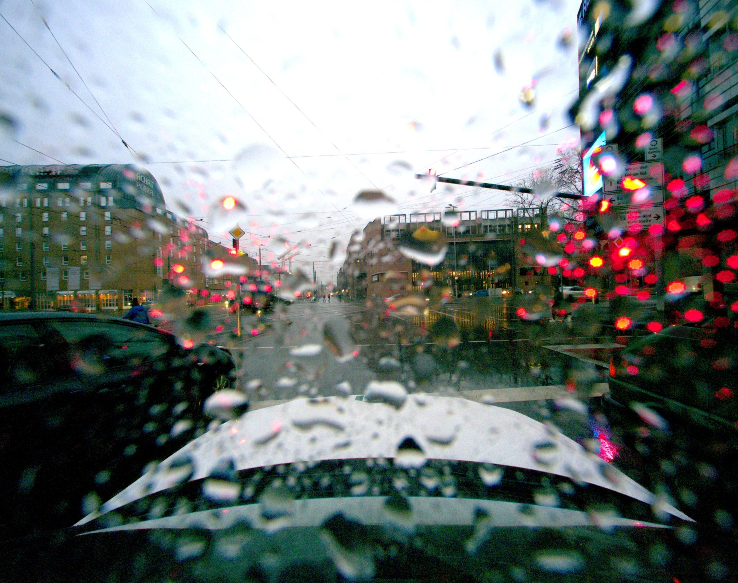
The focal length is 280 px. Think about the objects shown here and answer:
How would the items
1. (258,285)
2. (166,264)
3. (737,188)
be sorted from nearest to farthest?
1. (737,188)
2. (258,285)
3. (166,264)

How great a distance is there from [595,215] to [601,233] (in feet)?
2.75

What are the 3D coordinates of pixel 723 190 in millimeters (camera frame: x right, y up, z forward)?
(12857, 3610, 10176)

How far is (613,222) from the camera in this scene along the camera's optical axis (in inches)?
474

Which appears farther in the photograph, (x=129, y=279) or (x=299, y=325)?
(x=129, y=279)

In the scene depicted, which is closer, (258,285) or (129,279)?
(258,285)

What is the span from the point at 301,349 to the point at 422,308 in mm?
21237

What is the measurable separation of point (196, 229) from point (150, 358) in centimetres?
885

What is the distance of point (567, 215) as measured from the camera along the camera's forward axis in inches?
515

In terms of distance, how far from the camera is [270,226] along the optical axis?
1097 cm

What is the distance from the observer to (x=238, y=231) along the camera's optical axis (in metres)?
10.6

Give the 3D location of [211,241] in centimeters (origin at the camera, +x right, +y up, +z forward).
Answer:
(-606, 178, 1028)

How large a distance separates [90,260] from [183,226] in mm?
63347

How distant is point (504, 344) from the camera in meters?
7.54

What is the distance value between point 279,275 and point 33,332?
30.9 ft

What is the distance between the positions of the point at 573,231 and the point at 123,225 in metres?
70.2

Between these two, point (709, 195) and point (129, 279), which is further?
point (129, 279)

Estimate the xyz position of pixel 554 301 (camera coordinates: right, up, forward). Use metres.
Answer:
(8.77, -0.56, 13.44)

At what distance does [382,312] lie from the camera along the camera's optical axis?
2891 centimetres

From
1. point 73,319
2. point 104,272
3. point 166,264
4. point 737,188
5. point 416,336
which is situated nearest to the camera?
point 73,319

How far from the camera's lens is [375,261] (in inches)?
2799

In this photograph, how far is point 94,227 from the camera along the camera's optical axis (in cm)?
5239

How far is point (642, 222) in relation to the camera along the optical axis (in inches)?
464
